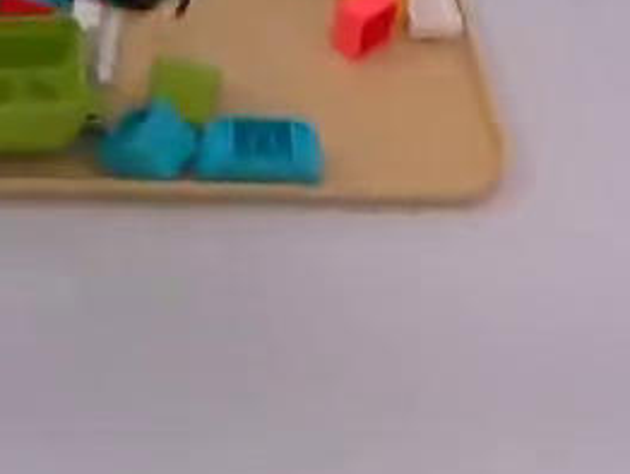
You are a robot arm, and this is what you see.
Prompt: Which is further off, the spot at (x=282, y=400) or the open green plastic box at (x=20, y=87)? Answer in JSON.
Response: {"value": "open green plastic box at (x=20, y=87)"}

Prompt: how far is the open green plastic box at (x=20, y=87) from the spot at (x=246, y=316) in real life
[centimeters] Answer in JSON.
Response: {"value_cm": 17}

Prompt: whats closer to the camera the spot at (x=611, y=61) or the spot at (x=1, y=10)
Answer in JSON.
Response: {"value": "spot at (x=1, y=10)"}

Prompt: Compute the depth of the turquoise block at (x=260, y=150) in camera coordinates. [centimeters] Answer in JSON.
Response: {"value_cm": 46}

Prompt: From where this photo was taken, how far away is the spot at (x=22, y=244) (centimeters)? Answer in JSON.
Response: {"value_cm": 44}

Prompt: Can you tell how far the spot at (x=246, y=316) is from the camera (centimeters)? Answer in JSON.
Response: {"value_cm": 43}

